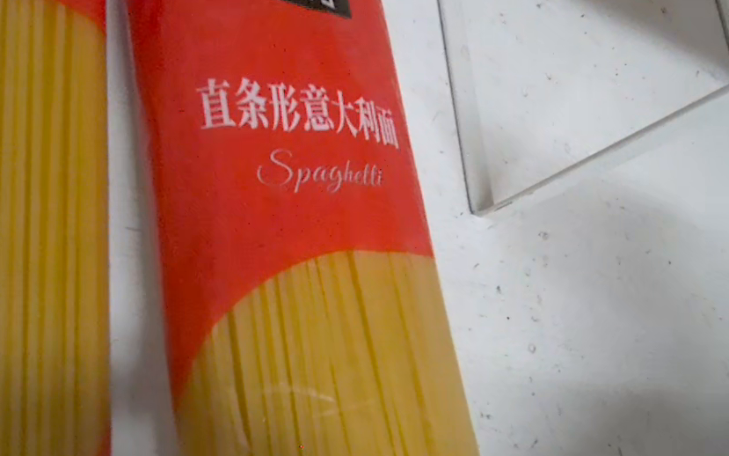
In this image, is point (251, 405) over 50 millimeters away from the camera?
Yes
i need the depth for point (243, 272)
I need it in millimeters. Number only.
133
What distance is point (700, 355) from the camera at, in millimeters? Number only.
303
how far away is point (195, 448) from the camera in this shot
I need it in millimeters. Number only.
123
